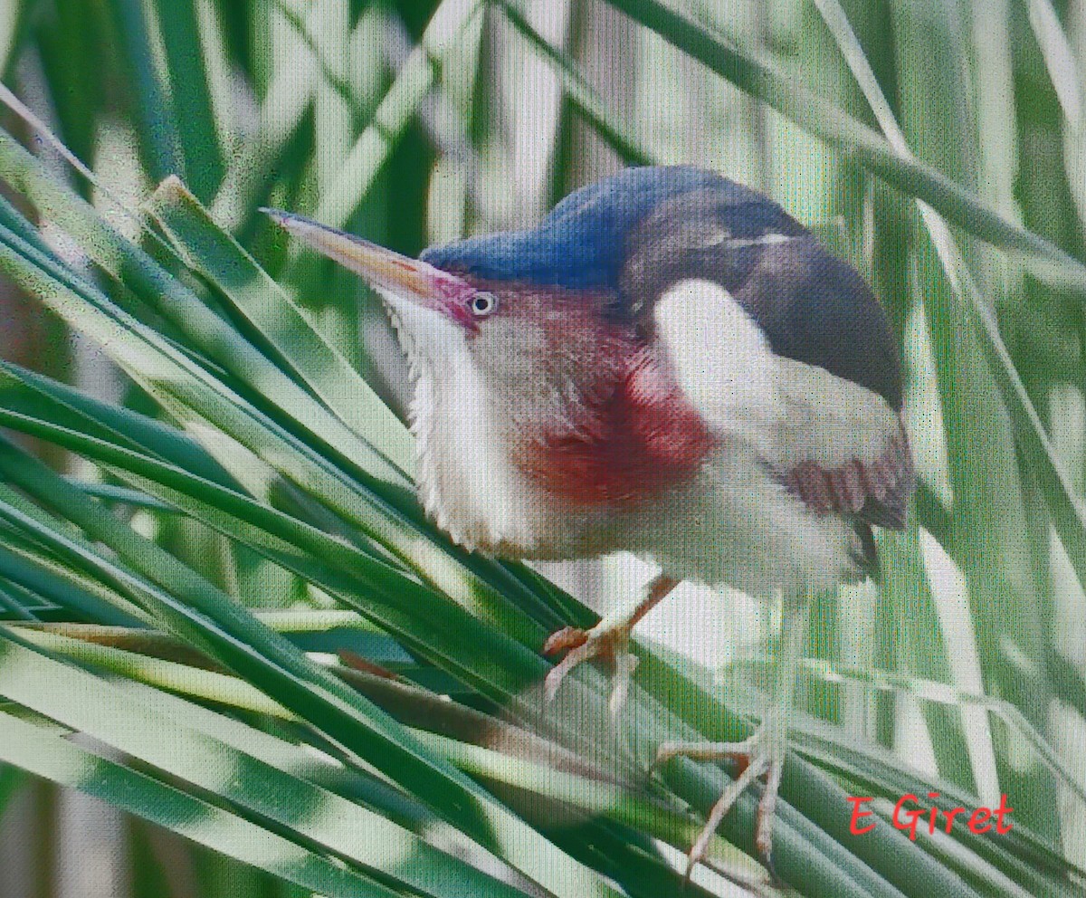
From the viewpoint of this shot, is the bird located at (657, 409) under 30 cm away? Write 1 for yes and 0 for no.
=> 0
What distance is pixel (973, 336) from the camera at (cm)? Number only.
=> 45.8
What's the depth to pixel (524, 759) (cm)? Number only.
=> 41.7
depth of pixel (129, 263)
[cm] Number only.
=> 41.4
